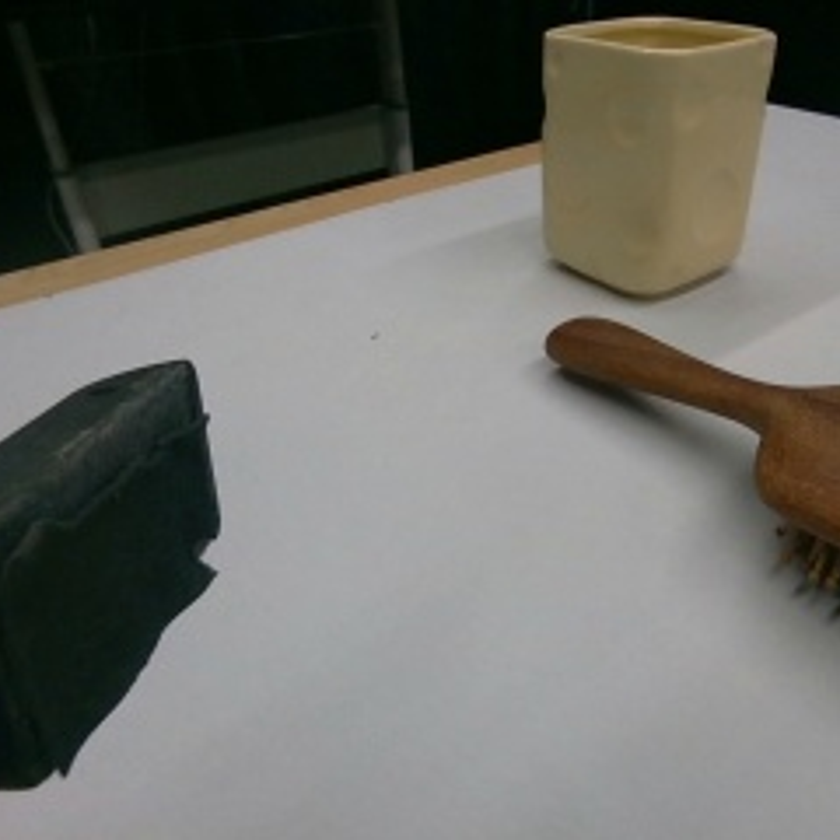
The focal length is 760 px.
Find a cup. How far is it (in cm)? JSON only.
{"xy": [656, 78], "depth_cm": 30.0}
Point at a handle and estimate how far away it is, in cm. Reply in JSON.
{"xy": [600, 348], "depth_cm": 28.3}
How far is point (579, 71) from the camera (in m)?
0.323
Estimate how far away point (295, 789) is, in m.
0.165
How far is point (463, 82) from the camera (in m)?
1.898
